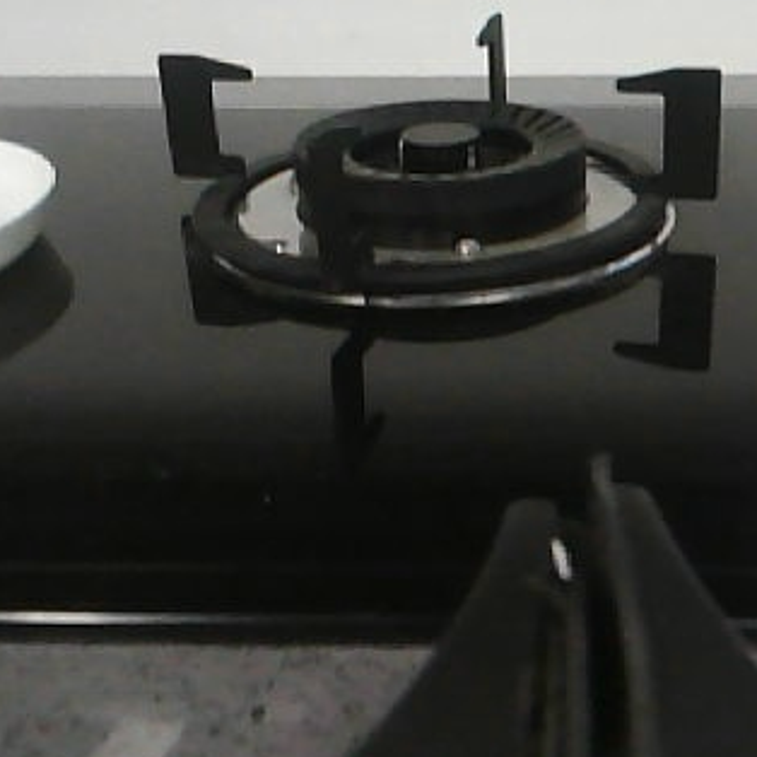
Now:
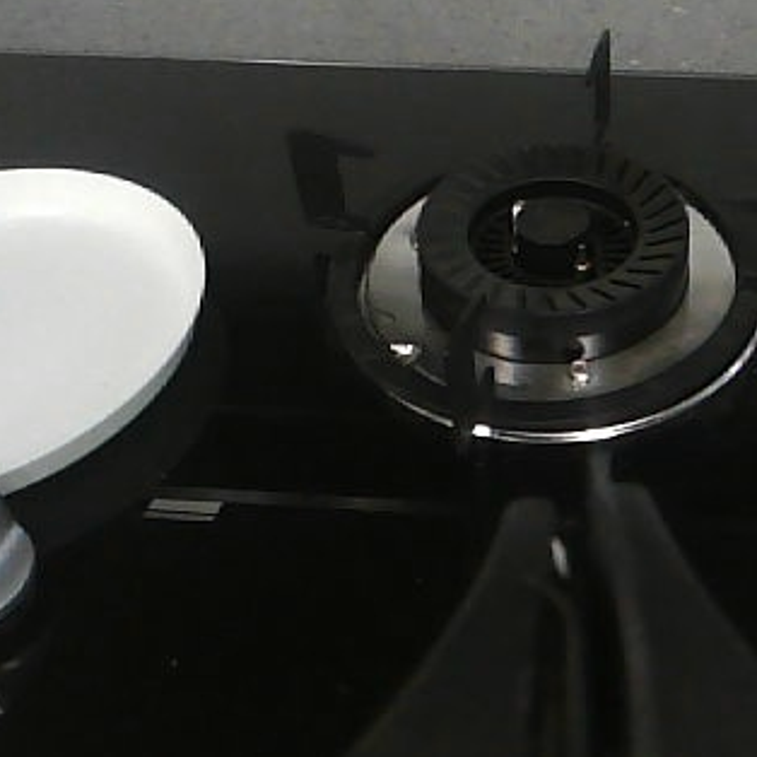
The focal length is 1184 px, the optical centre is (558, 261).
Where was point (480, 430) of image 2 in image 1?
[355, 299]
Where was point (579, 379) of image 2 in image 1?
[468, 251]
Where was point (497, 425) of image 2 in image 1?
[374, 290]
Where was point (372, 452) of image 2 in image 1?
[229, 319]
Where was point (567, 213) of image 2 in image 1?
[458, 128]
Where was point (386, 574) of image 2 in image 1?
[233, 397]
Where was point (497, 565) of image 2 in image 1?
on the gripper
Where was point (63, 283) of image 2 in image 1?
out of view
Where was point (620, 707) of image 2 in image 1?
on the gripper
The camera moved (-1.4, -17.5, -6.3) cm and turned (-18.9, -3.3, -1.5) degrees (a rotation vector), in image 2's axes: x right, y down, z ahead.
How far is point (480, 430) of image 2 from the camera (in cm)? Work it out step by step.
In image 1: (355, 299)
Lens distortion: small
With the camera's turn undone = (355, 299) rotated by (18.9, 3.3, 1.5) degrees = (422, -106)
Parallax in y = -106 - 430 = -536 px
Pixels from centre = -106 - 261 = -367 px
Depth = (focal length * move down - pixels from centre * move ahead) / parallax = (1184 * (-17.5) - (-367) * (-6.3)) / (-536) = (-20720 - 2312.1) / (-536) = -23032.1 / (-536) = 43.0 cm
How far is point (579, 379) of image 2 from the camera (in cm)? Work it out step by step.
In image 1: (468, 251)
Lens distortion: small
With the camera's turn undone = (468, 251) rotated by (18.9, 3.3, 1.5) degrees = (539, -157)
Parallax in y = -157 - 379 = -536 px
Pixels from centre = -157 - 261 = -418 px
Depth = (focal length * move down - pixels from centre * move ahead) / parallax = (1184 * (-17.5) - (-418) * (-6.3)) / (-536) = (-20720 - 2633.4) / (-536) = -23353.4 / (-536) = 43.6 cm
